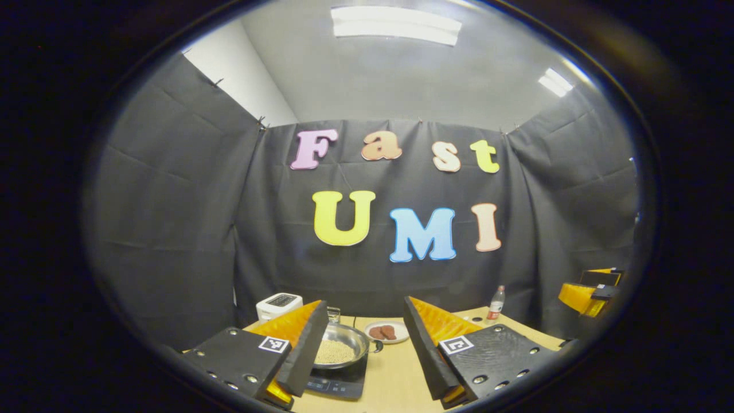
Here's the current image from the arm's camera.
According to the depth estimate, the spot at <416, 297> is 92 centimetres from the camera.
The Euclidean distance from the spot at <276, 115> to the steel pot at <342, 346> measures 299 centimetres.
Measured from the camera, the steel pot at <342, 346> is 49 centimetres away.
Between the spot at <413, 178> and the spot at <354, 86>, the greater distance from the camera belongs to the spot at <354, 86>.
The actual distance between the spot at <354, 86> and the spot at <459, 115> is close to 169 centimetres.
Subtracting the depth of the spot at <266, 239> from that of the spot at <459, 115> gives 125 centimetres.
